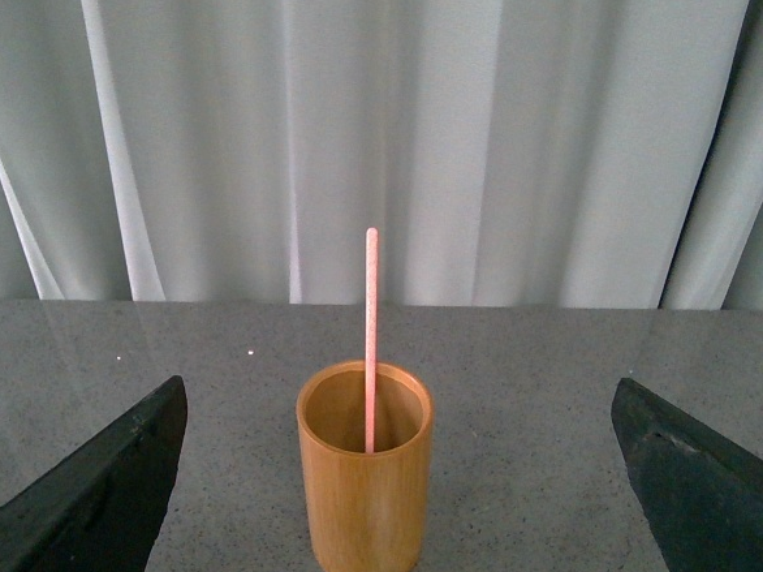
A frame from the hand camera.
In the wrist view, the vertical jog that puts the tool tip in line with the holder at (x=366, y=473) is 17 centimeters down.
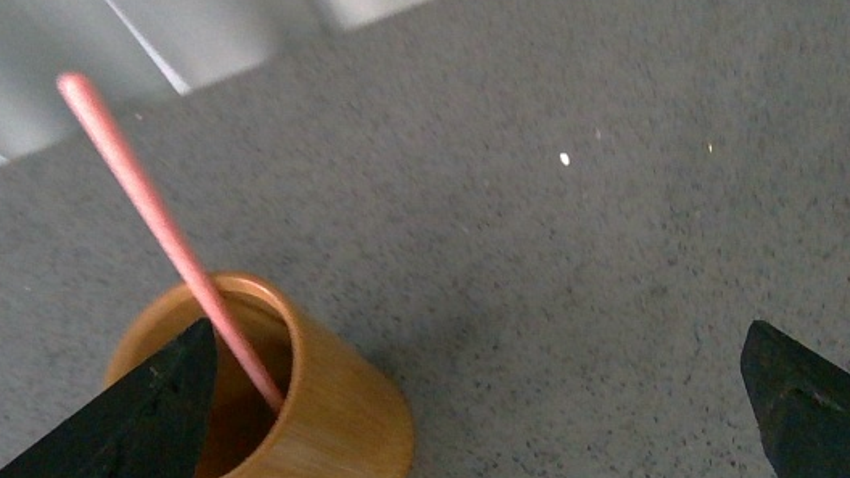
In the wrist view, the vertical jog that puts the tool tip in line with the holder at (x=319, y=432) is 12 centimeters down.
